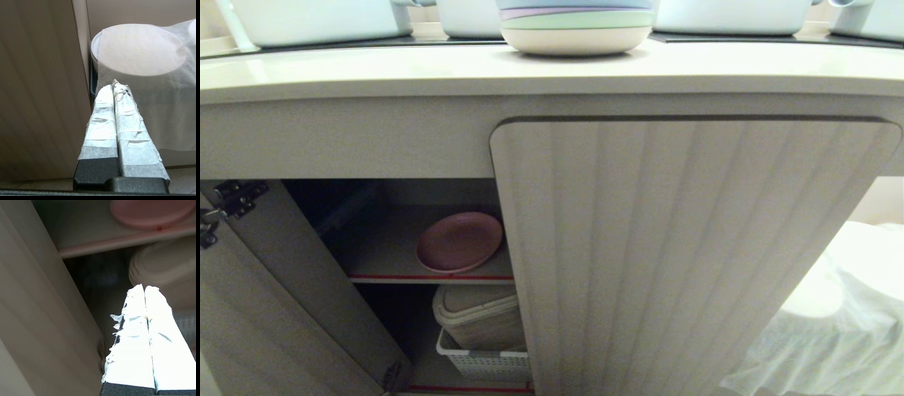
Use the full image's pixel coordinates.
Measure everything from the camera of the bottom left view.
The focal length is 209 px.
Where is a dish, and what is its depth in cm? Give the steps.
Position in the image: (154, 206)
Edge pixels: (110, 209), (193, 209)
Size in the image = 193 - 110 = 83 px
Real size: about 18.8 cm
Distance = focal length * real size / size in the image = 209 * 18.8 / 83 = 47.3 cm
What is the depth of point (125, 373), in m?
0.071
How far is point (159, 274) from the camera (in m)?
0.495
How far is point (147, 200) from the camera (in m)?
0.520
